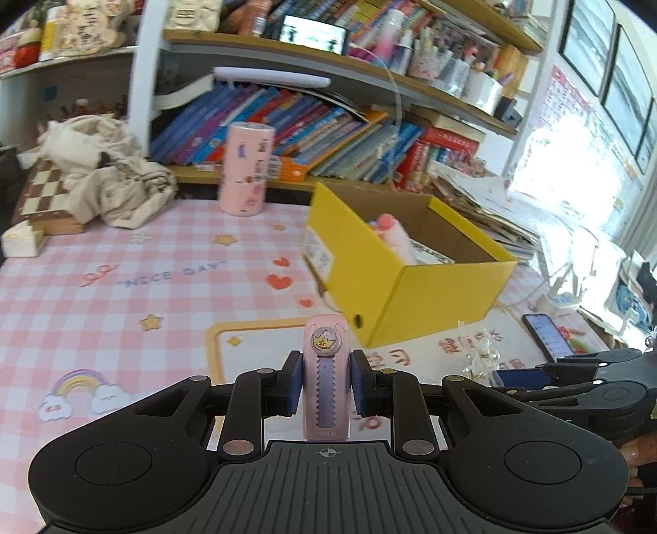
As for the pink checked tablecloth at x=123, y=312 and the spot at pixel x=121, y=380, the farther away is the pink checked tablecloth at x=123, y=312.
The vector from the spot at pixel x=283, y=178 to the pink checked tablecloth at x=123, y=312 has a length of 0.44 m.
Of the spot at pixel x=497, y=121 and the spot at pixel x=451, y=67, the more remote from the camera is the spot at pixel x=497, y=121.
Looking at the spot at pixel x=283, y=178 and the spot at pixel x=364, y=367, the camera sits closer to the spot at pixel x=364, y=367.
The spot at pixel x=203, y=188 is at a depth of 0.59 m.
